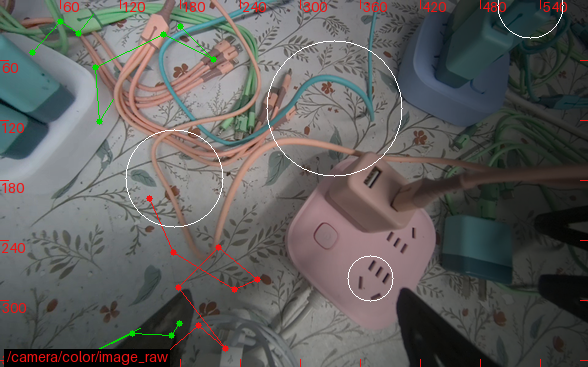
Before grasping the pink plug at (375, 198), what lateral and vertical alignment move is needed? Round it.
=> Right by 4cm and up by 3cm
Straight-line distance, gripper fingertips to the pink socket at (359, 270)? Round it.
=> 7cm
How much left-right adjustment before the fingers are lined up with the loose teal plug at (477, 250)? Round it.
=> Right by 15cm
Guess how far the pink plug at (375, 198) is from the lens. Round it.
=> 11cm
